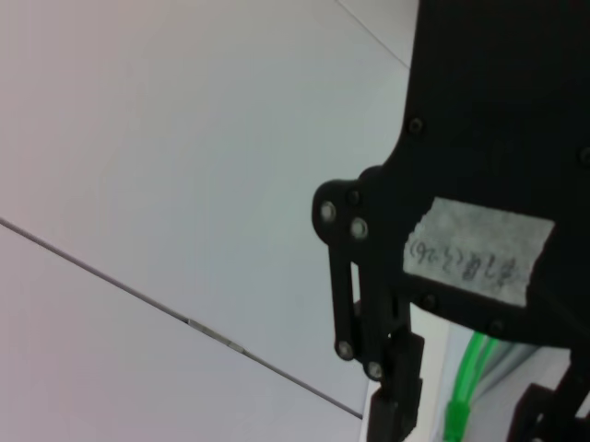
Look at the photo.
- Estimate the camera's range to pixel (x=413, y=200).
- 12cm or so.
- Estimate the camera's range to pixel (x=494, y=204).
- 11cm or so.
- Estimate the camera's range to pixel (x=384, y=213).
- 13cm or so.
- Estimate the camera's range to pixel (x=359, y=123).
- 54cm or so.
